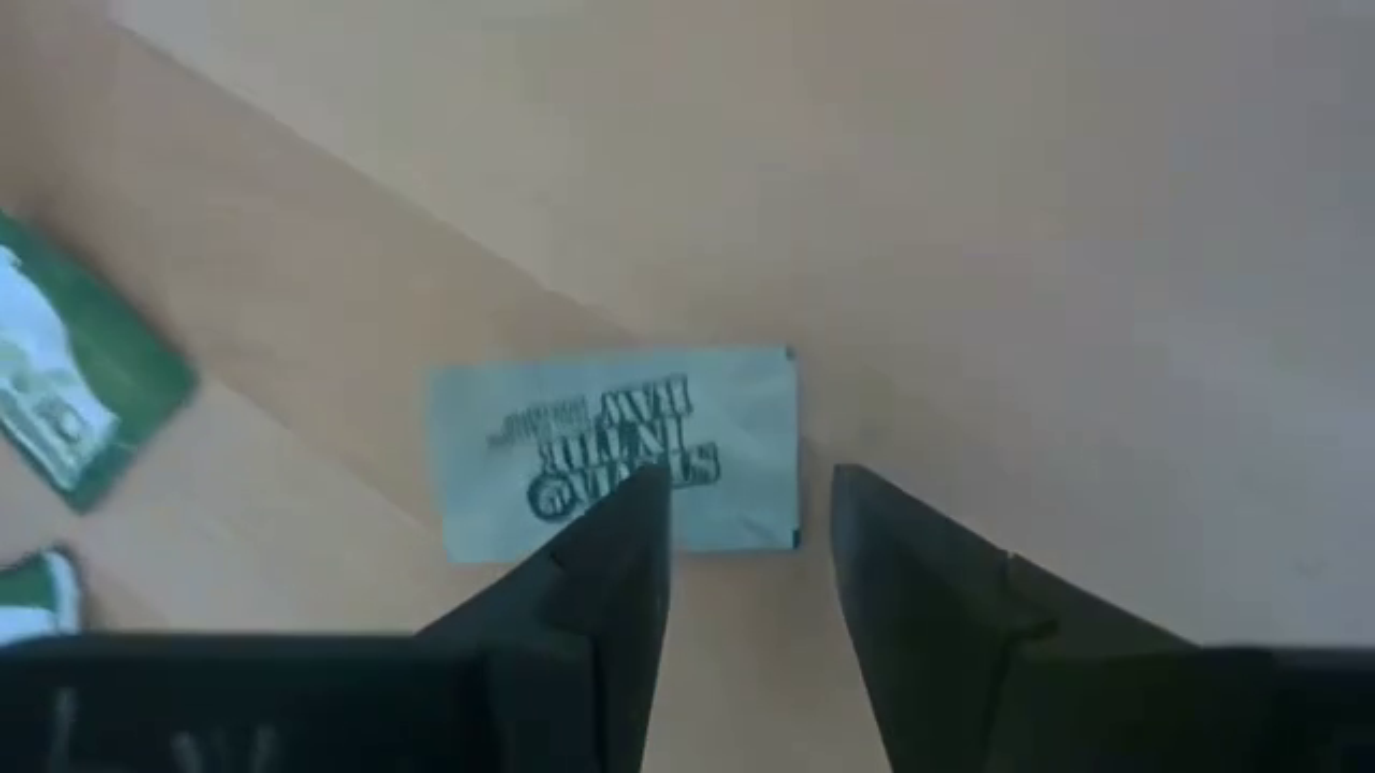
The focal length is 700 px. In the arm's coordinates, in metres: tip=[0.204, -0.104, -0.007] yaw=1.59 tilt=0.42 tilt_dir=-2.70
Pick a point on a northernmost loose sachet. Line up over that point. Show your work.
Northernmost loose sachet: pixel (617, 454)
Spot straight below the gripper: (757, 495)
Offset right in the image ≈ -0.024 m
Offset up in the image ≈ 0.006 m
Image right, in the arm's axes = (cos(yaw), sin(yaw)) = (cos(1.59), sin(1.59)) = (-0.019, 1.000)
Image up, in the arm's axes = (-sin(yaw), cos(yaw)) = (-1.000, -0.019)
Move = offset right × image right + offset up × image up = -0.024 × (-0.019, 1.000) + 0.006 × (-1.000, -0.019) = (-0.006, -0.024) m
New position = tip + move = (0.204, -0.104) + (-0.006, -0.024) = (0.198, -0.128) m
Distance to move = √((-0.006)² + (-0.024)²) = 0.025 m
Lined up before the move (within 0.02 m)? 0.025 ≥ 0.02, so no
